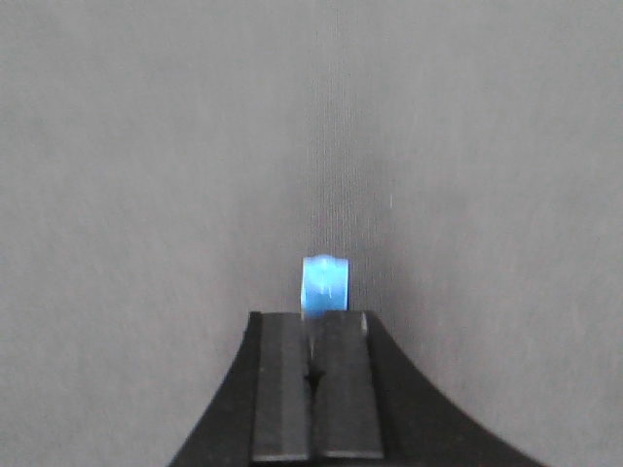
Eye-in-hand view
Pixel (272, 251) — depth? 372 mm
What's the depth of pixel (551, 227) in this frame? 373 mm
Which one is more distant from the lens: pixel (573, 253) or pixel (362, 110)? pixel (362, 110)
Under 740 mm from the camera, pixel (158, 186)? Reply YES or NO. YES
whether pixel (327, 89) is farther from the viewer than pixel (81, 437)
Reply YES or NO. YES
